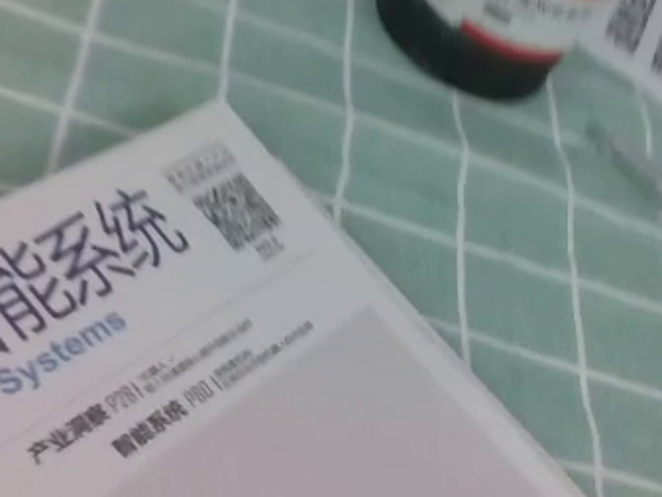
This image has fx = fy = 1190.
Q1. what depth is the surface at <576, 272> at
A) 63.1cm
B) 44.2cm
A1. B

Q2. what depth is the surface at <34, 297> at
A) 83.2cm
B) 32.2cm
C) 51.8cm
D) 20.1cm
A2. B

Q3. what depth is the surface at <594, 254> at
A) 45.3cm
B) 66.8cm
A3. A

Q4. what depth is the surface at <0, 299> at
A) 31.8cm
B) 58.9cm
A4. A

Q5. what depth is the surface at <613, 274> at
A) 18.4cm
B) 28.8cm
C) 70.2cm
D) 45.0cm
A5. D

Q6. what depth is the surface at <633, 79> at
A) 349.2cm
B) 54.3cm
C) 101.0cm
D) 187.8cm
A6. B

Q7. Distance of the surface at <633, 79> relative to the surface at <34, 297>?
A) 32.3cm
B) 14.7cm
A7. A

